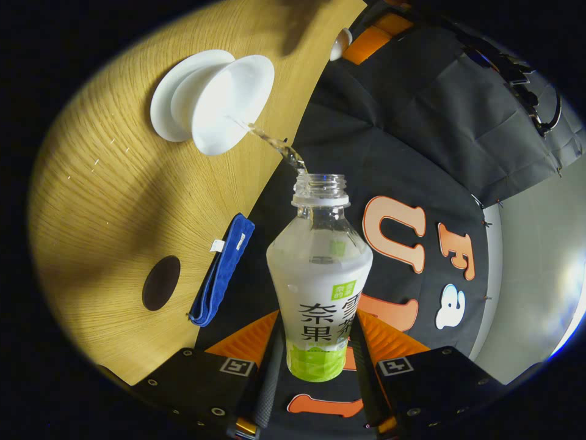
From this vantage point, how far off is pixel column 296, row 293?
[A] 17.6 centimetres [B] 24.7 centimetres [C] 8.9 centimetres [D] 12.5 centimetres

C

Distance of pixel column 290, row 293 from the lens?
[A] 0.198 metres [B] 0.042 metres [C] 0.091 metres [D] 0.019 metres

C

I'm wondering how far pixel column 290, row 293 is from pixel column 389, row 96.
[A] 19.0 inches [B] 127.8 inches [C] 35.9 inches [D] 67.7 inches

C

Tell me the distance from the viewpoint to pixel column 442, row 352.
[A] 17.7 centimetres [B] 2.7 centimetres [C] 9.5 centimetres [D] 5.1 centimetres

D

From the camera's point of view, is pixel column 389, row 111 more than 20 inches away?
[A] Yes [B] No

A

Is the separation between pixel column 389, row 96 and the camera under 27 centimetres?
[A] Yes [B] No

B

